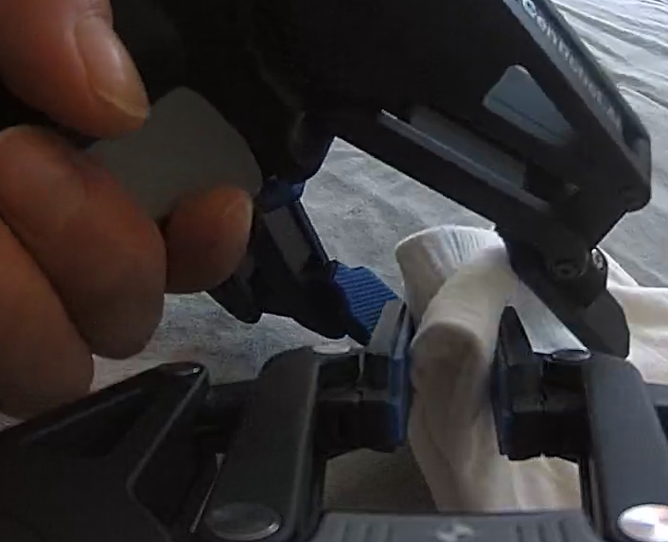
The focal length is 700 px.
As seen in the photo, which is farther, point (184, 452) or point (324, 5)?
point (324, 5)

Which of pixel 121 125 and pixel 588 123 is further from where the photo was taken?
pixel 588 123

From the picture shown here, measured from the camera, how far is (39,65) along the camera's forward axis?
82 millimetres

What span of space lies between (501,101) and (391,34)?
2.5cm

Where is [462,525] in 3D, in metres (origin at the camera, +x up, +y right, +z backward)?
(-0.023, 0.011, -0.059)

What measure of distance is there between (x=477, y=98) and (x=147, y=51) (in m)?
0.06

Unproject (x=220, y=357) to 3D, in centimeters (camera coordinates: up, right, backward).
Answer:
(-2.6, -3.4, -20.7)

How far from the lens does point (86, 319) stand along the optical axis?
105mm

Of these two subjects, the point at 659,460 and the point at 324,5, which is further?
the point at 324,5

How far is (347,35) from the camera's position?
0.11 m

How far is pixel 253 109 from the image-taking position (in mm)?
123

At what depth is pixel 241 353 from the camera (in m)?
0.21

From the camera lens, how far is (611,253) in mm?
292

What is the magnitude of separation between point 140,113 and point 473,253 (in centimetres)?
8.8

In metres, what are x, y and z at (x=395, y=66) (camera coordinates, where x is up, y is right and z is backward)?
(0.035, 0.010, -0.117)

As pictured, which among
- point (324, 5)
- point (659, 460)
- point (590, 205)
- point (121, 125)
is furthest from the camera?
point (590, 205)

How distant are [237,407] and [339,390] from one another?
15 mm

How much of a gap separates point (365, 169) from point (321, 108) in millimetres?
181

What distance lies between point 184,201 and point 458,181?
2.08 inches

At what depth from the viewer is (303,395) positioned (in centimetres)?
8.5

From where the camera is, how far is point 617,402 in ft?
0.26

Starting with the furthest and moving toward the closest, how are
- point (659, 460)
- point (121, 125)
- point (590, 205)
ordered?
1. point (590, 205)
2. point (121, 125)
3. point (659, 460)

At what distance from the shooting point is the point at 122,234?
101 millimetres
